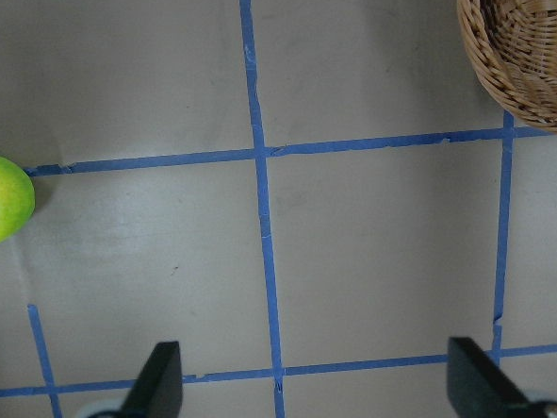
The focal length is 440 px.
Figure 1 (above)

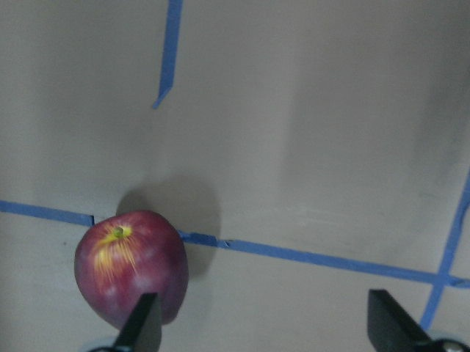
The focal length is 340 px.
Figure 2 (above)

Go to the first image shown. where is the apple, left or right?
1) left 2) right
1
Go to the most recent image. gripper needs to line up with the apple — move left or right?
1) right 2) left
2
